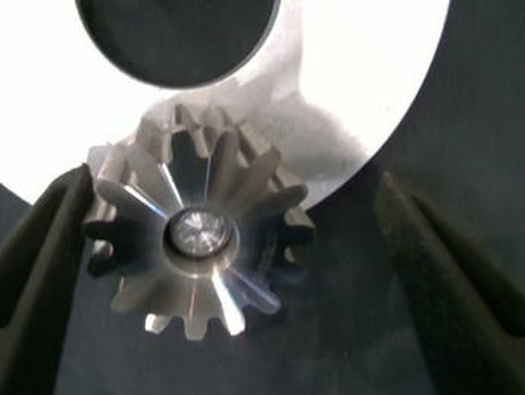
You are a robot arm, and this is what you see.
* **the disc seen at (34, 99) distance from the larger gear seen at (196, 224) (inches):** 2
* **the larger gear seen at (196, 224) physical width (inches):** 2
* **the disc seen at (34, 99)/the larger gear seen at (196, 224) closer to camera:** larger gear
